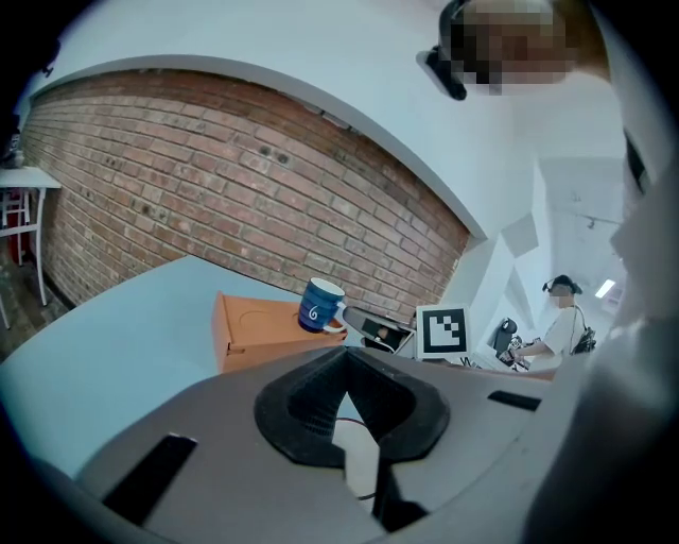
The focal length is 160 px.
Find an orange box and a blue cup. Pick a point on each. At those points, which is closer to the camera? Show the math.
Orange box: at (253, 332), depth ≈ 21.3 cm
Blue cup: at (321, 299), depth ≈ 27.2 cm
Comparison: 21.3 < 27.2
Closer to the camera: orange box
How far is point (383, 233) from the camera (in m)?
0.66
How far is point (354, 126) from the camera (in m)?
0.46
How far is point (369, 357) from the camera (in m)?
0.10
